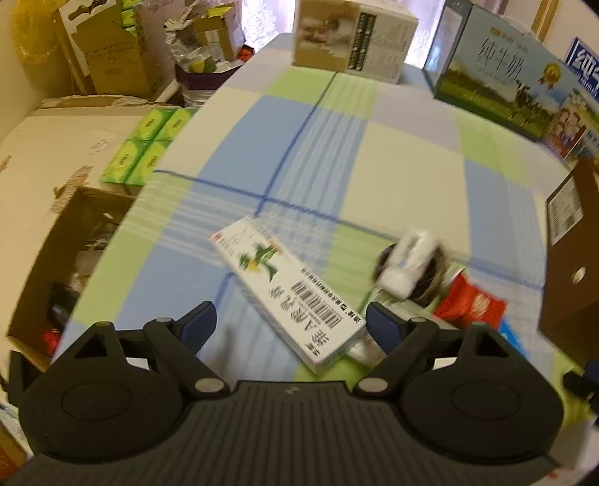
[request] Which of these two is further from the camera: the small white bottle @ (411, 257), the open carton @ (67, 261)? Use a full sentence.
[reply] Looking at the small white bottle @ (411, 257) and the open carton @ (67, 261), the one further back is the open carton.
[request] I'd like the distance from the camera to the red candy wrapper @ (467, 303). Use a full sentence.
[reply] Relative to the camera, the red candy wrapper @ (467, 303) sits at a depth of 17.8 cm.
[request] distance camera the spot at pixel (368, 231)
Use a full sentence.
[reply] The spot at pixel (368, 231) is at a depth of 25.4 cm.
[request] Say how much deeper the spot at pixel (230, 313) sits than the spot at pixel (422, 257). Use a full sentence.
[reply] The spot at pixel (230, 313) sits deeper in the scene than the spot at pixel (422, 257), by 2.8 cm.
